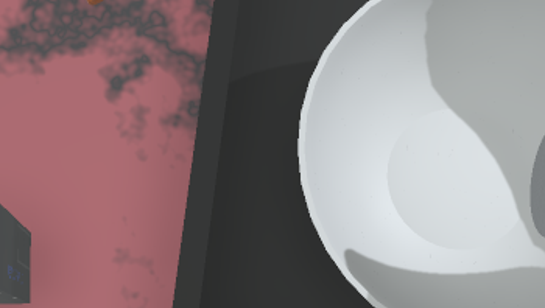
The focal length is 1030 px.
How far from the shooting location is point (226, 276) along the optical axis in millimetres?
538

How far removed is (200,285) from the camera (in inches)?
16.50

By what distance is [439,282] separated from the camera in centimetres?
53.4

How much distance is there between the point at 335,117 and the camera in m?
0.53

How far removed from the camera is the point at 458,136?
561 millimetres
